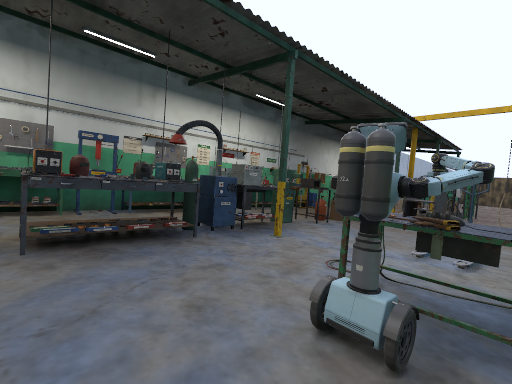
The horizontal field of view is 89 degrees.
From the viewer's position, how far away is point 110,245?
3348 millimetres

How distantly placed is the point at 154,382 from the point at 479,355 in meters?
1.900

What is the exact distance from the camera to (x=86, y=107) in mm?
5746

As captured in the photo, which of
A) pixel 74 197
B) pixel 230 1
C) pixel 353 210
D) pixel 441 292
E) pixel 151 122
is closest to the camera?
pixel 353 210

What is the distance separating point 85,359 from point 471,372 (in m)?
2.075

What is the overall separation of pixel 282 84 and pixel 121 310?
632.2 centimetres

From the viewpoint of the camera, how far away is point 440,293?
256.6 cm

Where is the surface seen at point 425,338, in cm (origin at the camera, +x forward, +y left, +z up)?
(176.0, -114.0, -98.6)

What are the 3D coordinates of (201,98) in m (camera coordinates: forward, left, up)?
(7.597, 1.583, 2.716)

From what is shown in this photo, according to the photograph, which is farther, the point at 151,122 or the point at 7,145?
the point at 151,122

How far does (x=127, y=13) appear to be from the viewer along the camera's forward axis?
14.048 feet

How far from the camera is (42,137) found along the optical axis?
207.57 inches

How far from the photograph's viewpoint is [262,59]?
5.065 meters

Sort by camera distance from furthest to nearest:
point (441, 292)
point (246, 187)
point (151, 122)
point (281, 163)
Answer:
point (151, 122)
point (246, 187)
point (281, 163)
point (441, 292)

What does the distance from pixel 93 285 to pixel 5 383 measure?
3.462 ft

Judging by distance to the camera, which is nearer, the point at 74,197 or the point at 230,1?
the point at 230,1

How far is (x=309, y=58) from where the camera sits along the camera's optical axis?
4.884 metres

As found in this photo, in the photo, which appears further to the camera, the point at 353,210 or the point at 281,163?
the point at 281,163

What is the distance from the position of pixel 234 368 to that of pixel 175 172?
11.221 ft

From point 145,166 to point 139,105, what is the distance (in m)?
3.130

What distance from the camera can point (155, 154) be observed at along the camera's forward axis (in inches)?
268.47

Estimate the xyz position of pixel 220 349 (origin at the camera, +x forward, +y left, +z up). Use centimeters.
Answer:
(148.7, 20.2, -89.5)

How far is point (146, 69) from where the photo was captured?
651.6 centimetres
